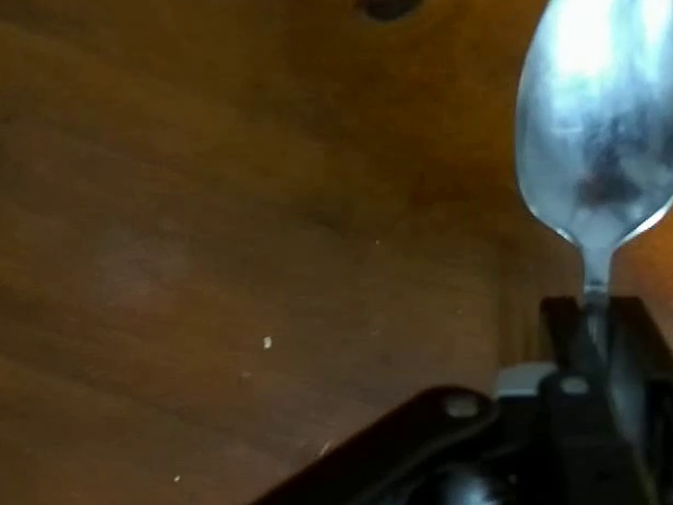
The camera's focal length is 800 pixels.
Input: Give me the depth of the silver spoon seen at (607,86). Tell me briefly.
Output: Somewhere near 150 millimeters.
Input: Estimate how far from the lens the surface at (604,327) is. Tell me briefly.
Output: 158 millimeters, roughly.
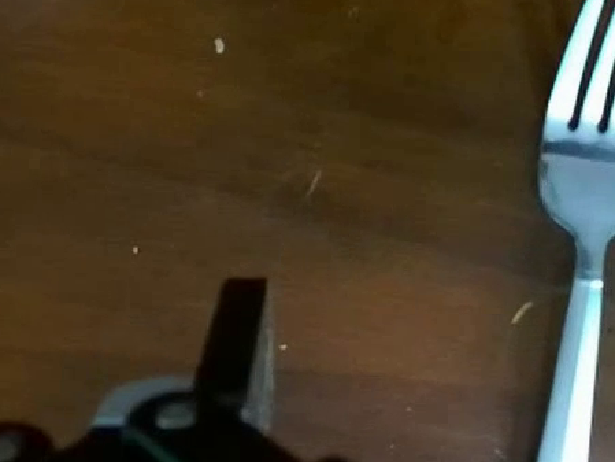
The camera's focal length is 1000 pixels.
Input: Give me the depth of the table seen at (21,181). Tell me briefly.
Output: Somewhere near 247 millimeters.
Input: Estimate how far from the lens the silver fork seen at (595,221) is. Tell me briefly.
Output: 241 millimeters, roughly.
